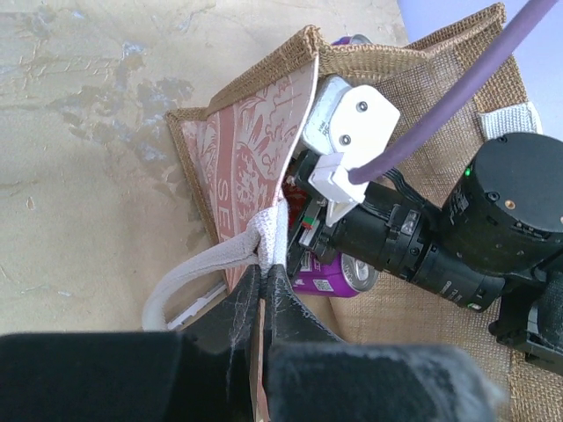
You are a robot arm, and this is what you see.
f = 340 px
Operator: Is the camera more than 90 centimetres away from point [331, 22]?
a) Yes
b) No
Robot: b
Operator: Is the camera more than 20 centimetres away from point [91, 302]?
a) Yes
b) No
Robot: a
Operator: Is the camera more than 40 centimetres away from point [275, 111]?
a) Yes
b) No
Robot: b
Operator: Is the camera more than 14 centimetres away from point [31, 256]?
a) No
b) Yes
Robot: b
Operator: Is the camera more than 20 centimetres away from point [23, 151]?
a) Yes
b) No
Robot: a
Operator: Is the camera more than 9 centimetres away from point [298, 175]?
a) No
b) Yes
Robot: b
